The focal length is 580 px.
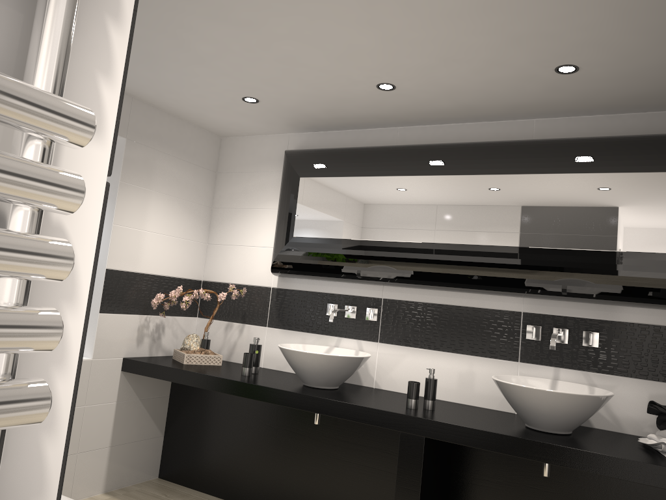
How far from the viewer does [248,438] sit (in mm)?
3748

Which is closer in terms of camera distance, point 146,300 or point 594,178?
point 594,178

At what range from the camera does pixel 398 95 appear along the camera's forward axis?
127 inches

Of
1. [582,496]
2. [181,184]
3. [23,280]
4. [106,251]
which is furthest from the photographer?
[181,184]

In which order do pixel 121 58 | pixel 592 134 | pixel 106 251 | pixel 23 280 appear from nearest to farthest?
pixel 23 280, pixel 121 58, pixel 592 134, pixel 106 251

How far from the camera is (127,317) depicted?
148 inches

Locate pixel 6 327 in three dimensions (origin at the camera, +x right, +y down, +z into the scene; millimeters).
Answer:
(-146, 43, 258)

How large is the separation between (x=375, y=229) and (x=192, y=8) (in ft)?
5.29

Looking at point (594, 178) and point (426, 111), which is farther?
point (426, 111)

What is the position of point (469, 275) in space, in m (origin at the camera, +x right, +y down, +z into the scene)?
(0.76, 0.25, 3.20)

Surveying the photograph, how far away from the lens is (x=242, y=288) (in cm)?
419

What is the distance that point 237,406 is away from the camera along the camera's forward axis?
12.6 ft

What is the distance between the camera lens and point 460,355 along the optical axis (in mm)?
3365

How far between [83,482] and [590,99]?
12.0ft

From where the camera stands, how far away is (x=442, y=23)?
2.38m

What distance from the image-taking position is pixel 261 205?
4230mm

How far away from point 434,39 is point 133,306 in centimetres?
256

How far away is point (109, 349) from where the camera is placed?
365cm

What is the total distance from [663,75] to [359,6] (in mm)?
1462

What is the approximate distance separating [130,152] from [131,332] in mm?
1182

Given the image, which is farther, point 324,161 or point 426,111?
point 324,161

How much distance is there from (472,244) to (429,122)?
908 millimetres

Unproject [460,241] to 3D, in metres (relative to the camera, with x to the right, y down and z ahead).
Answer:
(0.71, 0.06, 3.20)
